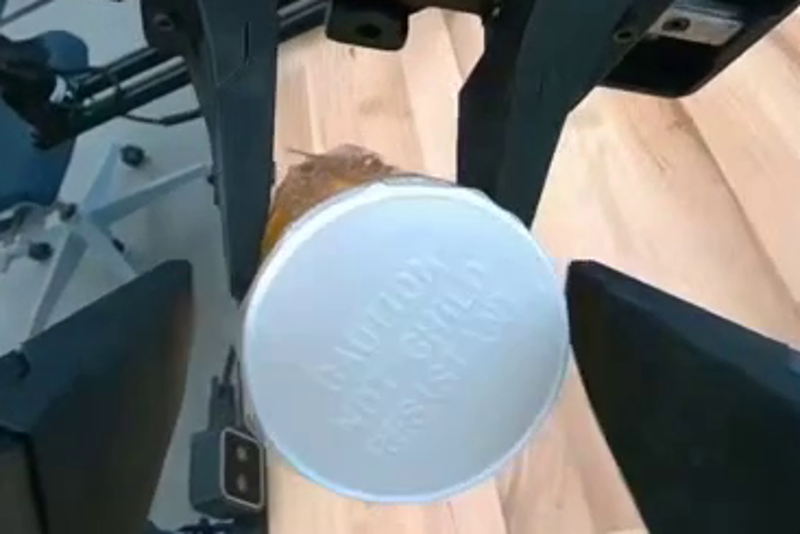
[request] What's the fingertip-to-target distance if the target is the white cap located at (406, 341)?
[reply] 1.3 cm
